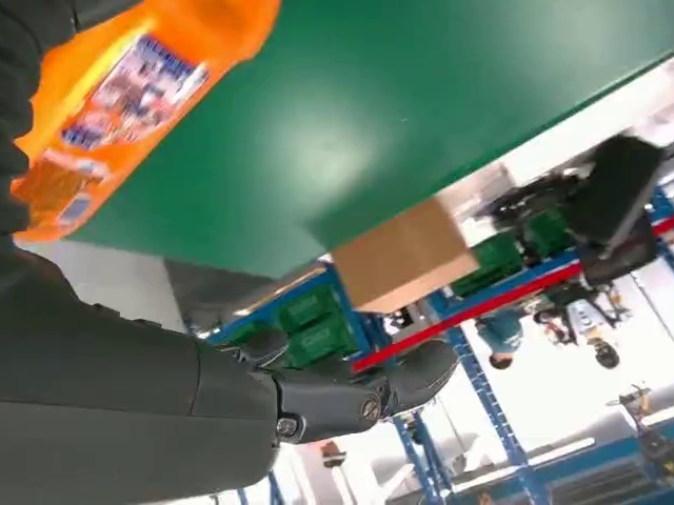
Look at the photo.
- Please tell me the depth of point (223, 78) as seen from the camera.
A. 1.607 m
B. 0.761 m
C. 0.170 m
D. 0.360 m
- D
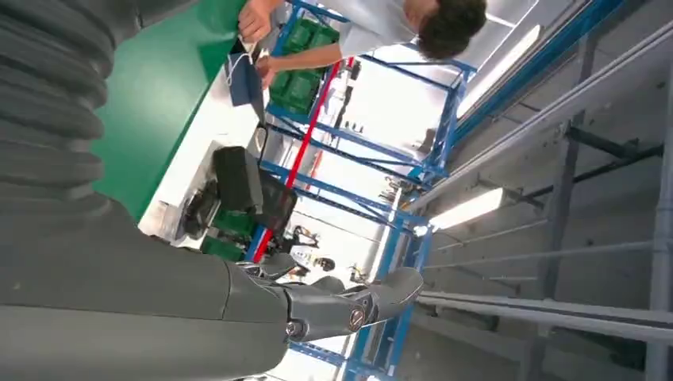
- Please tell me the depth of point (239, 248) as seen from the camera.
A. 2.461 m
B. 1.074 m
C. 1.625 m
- A
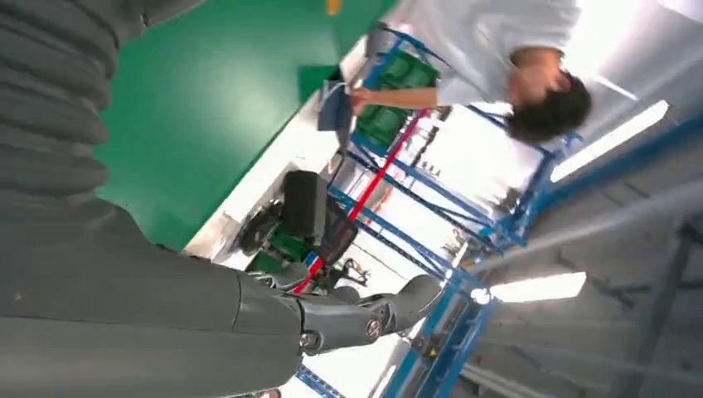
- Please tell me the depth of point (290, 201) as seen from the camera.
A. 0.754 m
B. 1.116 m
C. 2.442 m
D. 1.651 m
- B
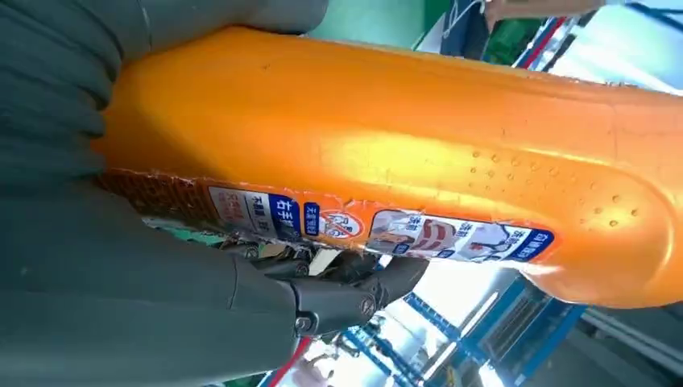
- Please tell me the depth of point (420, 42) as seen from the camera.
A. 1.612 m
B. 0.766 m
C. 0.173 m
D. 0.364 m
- B
